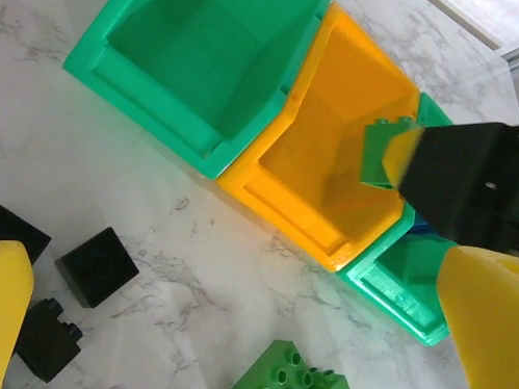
the green brick at x=289, y=371 offset from fingertips - 0.037 m to the right; 0.194 m down; 0.090 m forward.
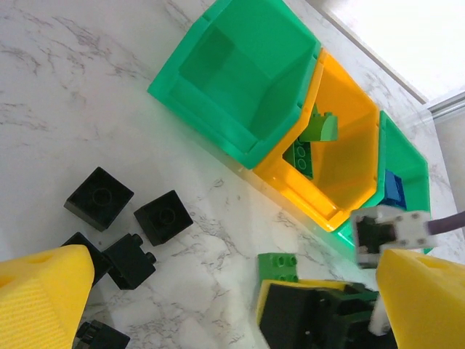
the green lego at x=278, y=266 offset from fingertips - 0.042 m to the right; 0.137 m down; 0.123 m forward.
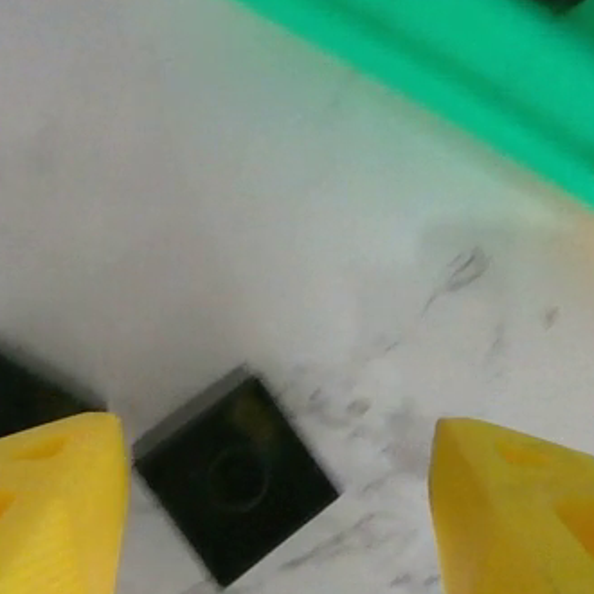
the green container at x=420, y=0 offset from fingertips - 0.026 m to the right; 0.045 m up; 0.074 m forward.
